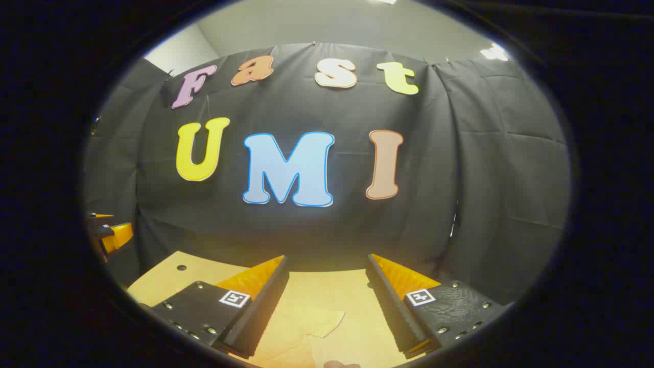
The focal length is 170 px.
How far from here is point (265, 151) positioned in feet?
1.952

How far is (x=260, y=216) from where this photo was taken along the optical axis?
1.945 feet

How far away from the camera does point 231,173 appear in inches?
22.81

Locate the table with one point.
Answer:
(164,279)

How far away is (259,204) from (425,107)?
0.974 metres

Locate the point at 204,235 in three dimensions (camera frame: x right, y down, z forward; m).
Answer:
(-0.560, 0.243, 0.560)

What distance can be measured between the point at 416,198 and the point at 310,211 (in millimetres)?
457

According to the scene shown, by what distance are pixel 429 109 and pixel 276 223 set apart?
38.71 inches

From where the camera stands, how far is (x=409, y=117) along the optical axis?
663 mm

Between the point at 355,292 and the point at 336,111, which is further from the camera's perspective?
the point at 336,111

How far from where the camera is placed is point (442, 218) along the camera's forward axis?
23.56 inches

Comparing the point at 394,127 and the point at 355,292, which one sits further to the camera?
the point at 394,127

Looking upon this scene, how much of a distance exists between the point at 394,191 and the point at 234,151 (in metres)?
0.693

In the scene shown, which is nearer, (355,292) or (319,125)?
(355,292)

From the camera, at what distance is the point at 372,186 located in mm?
635

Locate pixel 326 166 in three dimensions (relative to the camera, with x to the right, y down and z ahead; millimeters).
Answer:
(-7, -94, 616)

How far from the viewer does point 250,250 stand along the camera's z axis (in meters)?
0.601

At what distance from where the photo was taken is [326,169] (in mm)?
617
